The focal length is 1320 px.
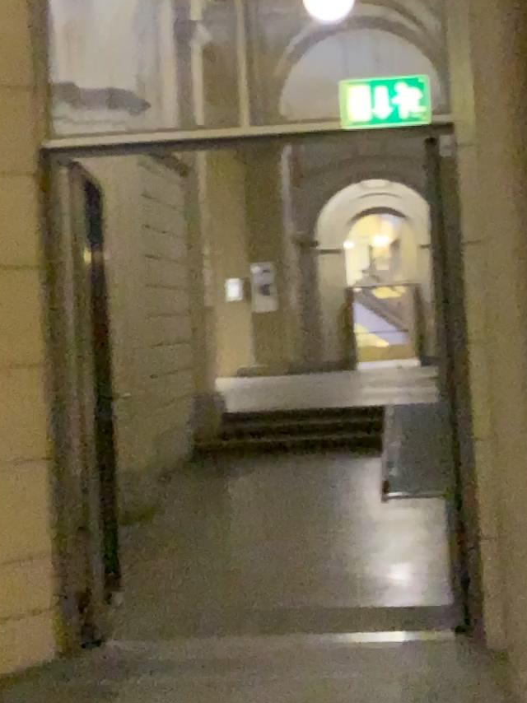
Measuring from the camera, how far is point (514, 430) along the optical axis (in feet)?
15.0

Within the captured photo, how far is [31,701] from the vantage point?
5.02 meters

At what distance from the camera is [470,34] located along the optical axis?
4.53m

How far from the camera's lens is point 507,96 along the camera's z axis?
456 cm

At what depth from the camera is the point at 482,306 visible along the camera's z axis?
14.9 ft

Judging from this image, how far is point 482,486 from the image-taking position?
4.64 m

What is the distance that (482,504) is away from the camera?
465 centimetres

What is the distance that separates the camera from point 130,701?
491 cm

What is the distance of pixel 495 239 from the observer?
4.53m
